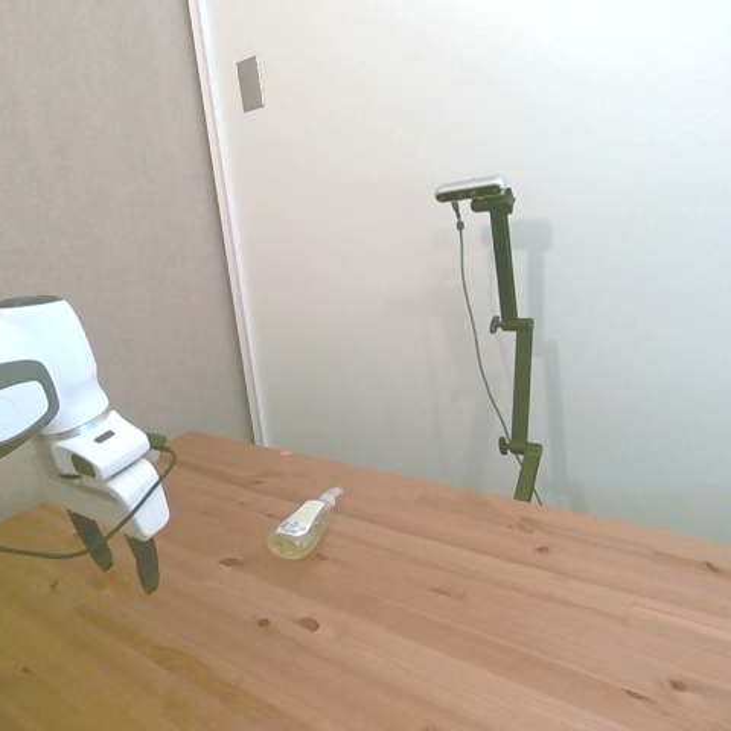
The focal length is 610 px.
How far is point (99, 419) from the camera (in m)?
0.627
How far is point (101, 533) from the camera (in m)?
0.736
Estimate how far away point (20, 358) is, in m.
0.559
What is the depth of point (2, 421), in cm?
53.5
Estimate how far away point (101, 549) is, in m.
0.737
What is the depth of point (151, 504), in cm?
61.5
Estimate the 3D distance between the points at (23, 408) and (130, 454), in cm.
11.2
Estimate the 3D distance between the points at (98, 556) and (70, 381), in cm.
25.5
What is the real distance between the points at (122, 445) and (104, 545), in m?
0.202
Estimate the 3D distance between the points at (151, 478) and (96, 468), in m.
0.058
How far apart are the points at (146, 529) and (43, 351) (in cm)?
20.4
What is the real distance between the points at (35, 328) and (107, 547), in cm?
31.0
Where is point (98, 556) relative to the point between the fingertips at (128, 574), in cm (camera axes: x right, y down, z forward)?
-4.0, -1.8, 1.3
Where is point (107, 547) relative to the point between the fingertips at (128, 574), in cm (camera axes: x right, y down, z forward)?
-3.2, -2.6, 2.2
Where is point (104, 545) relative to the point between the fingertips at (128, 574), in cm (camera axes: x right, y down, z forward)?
-3.4, -2.9, 1.8
